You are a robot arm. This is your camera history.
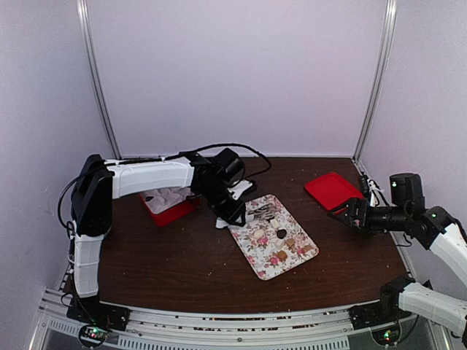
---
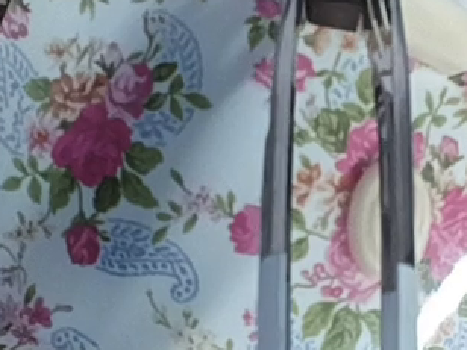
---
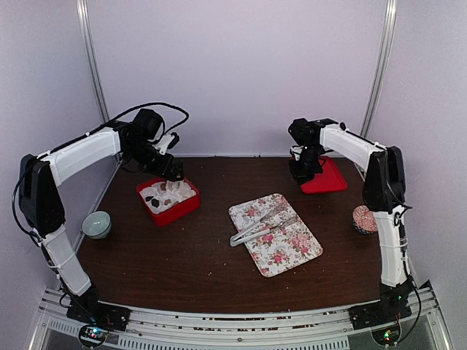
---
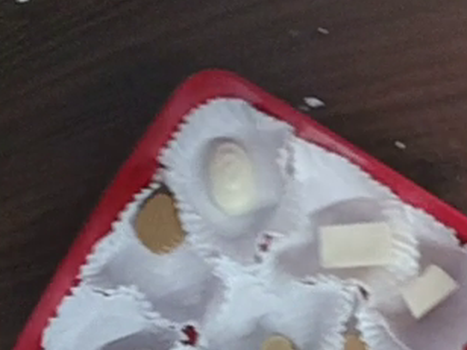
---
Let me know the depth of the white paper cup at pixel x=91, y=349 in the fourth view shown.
24.6 cm.
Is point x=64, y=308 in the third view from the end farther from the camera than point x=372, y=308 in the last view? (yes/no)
No.
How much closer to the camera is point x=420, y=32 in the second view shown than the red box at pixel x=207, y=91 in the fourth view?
9.2 cm.
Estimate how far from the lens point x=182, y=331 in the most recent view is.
24.5 cm.
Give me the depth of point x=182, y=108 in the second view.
16.0 cm.
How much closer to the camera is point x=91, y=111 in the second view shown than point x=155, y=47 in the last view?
14.8 cm.
